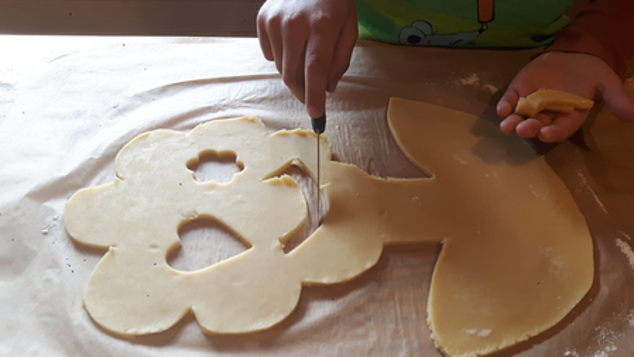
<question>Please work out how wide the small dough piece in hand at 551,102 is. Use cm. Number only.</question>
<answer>1.8</answer>
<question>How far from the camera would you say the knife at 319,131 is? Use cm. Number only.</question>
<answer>51.1</answer>
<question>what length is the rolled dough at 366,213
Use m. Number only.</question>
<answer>0.436</answer>
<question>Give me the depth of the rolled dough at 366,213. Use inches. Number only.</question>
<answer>20.7</answer>
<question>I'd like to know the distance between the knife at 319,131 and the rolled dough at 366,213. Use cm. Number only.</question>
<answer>8.0</answer>
